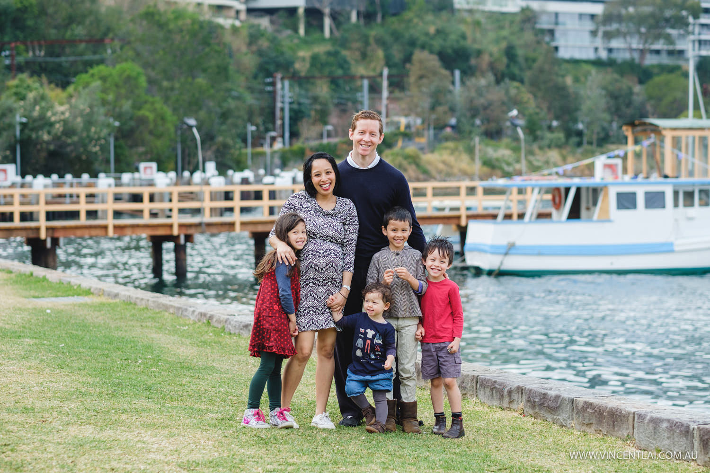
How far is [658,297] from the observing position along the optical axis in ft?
64.8

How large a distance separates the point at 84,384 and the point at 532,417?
3300 mm

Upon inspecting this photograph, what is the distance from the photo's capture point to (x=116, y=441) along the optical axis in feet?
16.5

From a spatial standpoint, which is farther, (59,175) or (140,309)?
(59,175)

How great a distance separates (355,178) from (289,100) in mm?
67169

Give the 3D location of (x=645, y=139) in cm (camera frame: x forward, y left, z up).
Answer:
(2781, -924, 309)

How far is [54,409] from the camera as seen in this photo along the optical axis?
5.68 metres

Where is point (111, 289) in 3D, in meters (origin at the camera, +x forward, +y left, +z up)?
(12.40, 3.44, -0.75)

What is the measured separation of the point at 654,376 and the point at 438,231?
18.6 meters

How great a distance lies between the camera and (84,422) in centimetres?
542

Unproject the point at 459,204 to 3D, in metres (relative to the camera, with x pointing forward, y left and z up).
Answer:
(28.44, -3.40, 1.05)

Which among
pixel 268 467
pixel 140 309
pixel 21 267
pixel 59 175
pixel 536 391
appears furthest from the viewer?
pixel 59 175

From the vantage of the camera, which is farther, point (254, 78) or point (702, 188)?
point (254, 78)

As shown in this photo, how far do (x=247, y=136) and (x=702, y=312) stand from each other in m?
54.3

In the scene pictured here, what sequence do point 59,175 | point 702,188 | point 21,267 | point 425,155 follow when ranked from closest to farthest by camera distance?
point 21,267 → point 702,188 → point 59,175 → point 425,155

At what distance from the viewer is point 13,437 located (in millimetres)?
4969

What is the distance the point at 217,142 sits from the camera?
192ft

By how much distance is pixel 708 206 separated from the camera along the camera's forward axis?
25031 millimetres

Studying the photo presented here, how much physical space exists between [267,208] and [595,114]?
6068cm

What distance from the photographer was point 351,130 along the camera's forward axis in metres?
5.75

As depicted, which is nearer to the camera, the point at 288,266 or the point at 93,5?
the point at 288,266

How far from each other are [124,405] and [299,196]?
187 centimetres

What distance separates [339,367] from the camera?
596 cm
